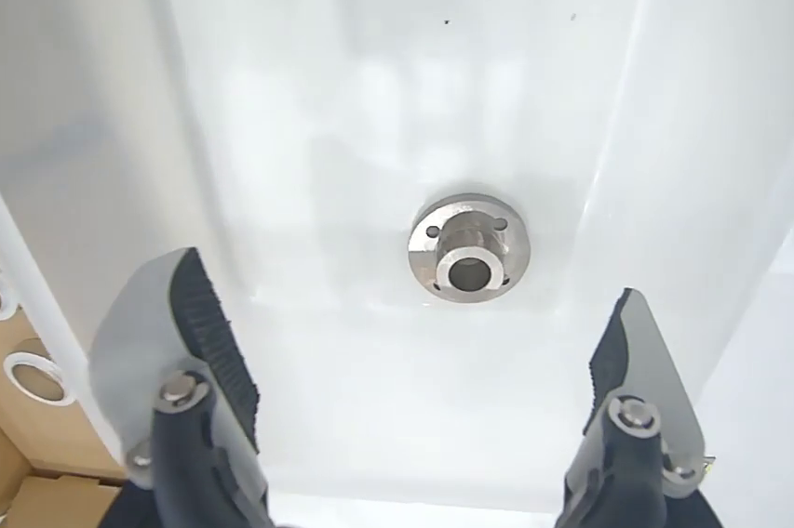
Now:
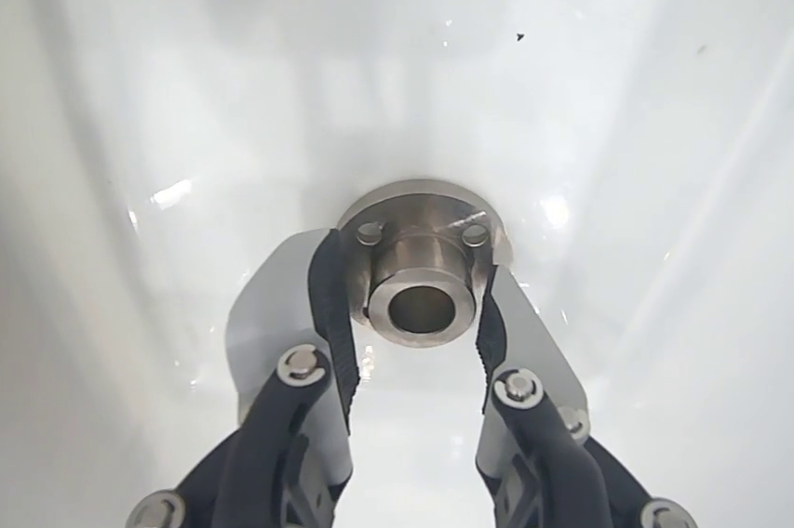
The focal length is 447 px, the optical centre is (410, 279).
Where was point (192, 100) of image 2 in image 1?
[250, 78]
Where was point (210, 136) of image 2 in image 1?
[262, 101]
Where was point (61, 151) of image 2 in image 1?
[170, 118]
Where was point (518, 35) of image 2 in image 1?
[453, 14]
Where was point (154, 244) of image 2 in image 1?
[227, 184]
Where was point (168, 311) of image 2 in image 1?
[235, 238]
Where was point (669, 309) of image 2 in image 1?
[615, 222]
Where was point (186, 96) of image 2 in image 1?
[247, 75]
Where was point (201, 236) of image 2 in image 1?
[257, 176]
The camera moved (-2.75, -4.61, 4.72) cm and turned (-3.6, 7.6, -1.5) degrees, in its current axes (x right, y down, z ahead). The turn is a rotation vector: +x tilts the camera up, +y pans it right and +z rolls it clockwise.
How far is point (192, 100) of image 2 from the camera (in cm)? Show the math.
In image 1: (250, 78)
Lens distortion: small
Without the rotation = (250, 78) rotated by (3.6, -7.6, 1.5) degrees = (179, 24)
Shift in y = 24 - 100 = -76 px
Pixels from centre = 24 - 279 = -255 px
Depth = (focal length * move down - pixels from centre * move ahead) / shift = (447 * (-4.61) - (-255) * 4.72) / (-76) = (-2060.67 - (-1203.6)) / (-76) = -857.07 / (-76) = 11.3 cm
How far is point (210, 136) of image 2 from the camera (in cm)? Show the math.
In image 1: (262, 101)
Lens distortion: small
Without the rotation = (262, 101) rotated by (3.6, -7.6, 1.5) degrees = (193, 51)
Shift in y = 51 - 136 = -85 px
Pixels from centre = 51 - 279 = -228 px
Depth = (focal length * move down - pixels from centre * move ahead) / shift = (447 * (-4.61) - (-228) * 4.72) / (-85) = (-2060.67 - (-1076.16)) / (-85) = -984.51 / (-85) = 11.6 cm
